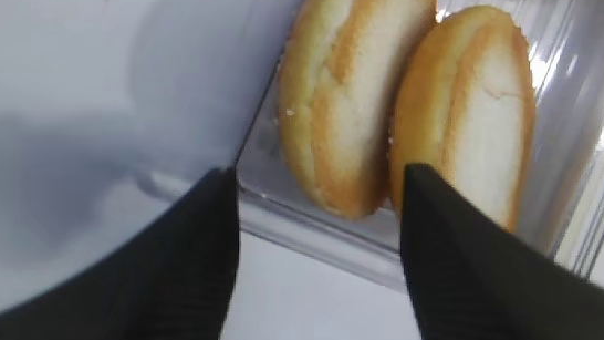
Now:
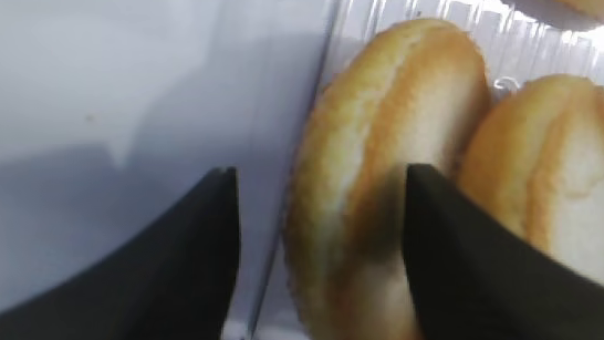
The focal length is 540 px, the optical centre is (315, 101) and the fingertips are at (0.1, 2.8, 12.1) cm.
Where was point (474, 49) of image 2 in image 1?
out of view
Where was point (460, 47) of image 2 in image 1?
out of view
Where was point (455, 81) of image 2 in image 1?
out of view
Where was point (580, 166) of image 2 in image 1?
[495, 75]
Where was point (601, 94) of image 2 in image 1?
[517, 33]
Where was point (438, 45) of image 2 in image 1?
out of view
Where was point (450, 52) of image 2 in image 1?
out of view
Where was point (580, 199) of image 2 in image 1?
[492, 97]
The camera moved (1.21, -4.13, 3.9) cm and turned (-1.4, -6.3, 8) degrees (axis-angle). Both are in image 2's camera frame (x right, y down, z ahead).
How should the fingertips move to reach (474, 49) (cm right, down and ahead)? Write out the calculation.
In image 1: out of view, so can't triangulate
Depth by eye ≈ 14.8 cm
Right of the camera = (x - centre x) × depth / focal length = (474 - 315) × 14.8 / 540 = 4.4 cm
Down from the camera = (y - centre y) × depth / focal length = (49 - 101) × 14.8 / 540 = -1.4 cm
From the fingertips = (right, down, depth) - fingertips = (4.4, -1.4, 14.8) - (0.1, 2.8, 12.1) = (4.3, -4.2, 2.7) cm
Would the fingertips close on that exact spot? no
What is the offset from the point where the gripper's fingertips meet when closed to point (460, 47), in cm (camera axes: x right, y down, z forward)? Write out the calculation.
In image 1: out of view, so can't triangulate
Depth by eye ≈ 14.0 cm
Right of the camera = (x - centre x) × depth / focal length = (460 - 315) × 14.0 / 540 = 3.8 cm
Down from the camera = (y - centre y) × depth / focal length = (47 - 101) × 14.0 / 540 = -1.4 cm
From the fingertips = (right, down, depth) - fingertips = (3.8, -1.4, 14.0) - (0.1, 2.8, 12.1) = (3.7, -4.2, 1.9) cm
Would the fingertips close on that exact spot? no
